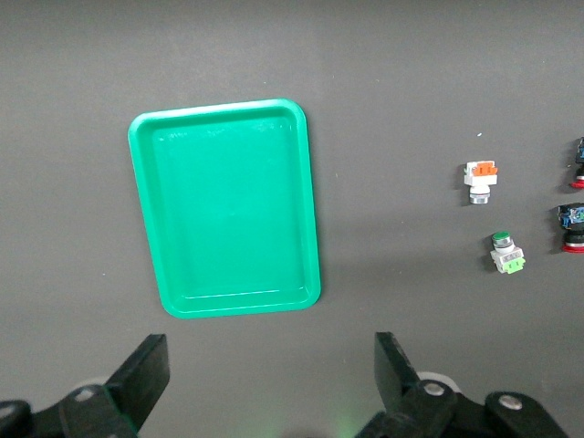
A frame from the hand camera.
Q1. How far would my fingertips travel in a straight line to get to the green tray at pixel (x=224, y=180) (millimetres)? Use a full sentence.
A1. Right now, the green tray at pixel (x=224, y=180) is 428 mm from the gripper tips.

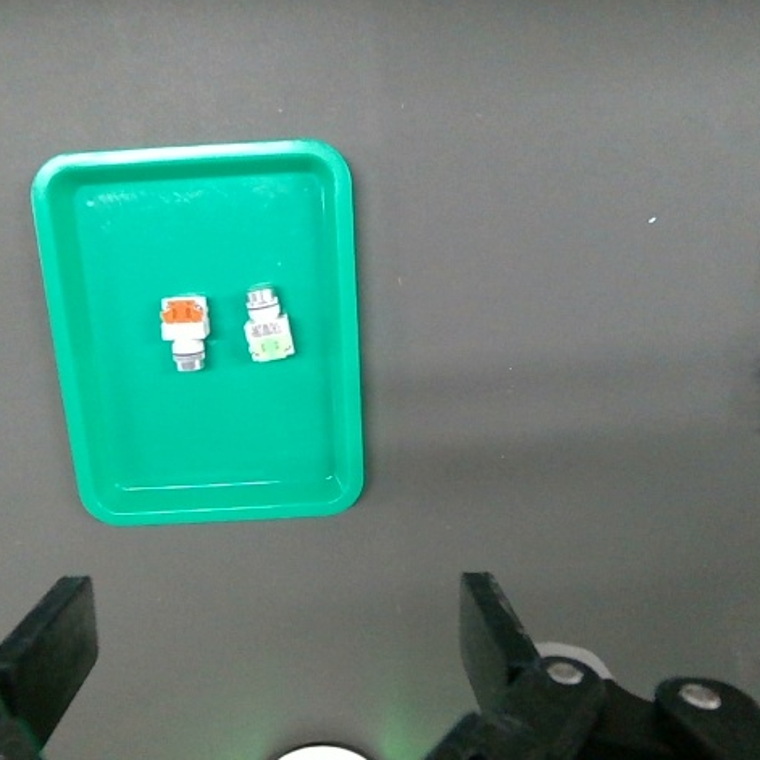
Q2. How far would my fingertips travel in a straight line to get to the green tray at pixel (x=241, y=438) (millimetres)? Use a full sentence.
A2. Right now, the green tray at pixel (x=241, y=438) is 435 mm from the gripper tips.

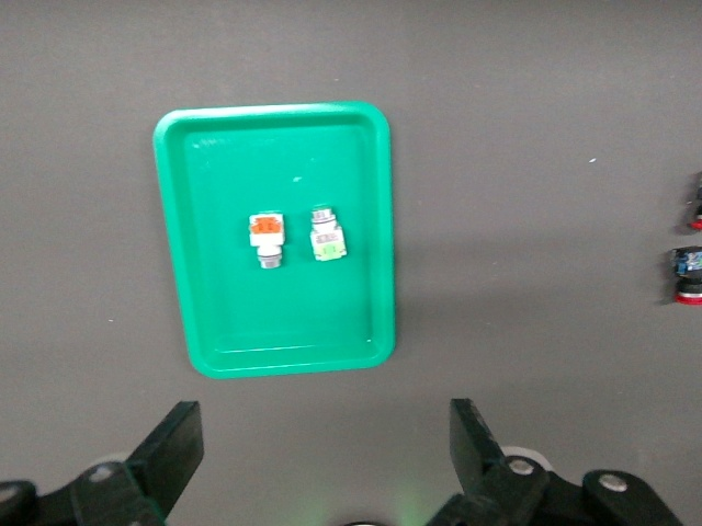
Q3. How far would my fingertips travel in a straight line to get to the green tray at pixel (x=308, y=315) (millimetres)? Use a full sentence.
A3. Right now, the green tray at pixel (x=308, y=315) is 405 mm from the gripper tips.

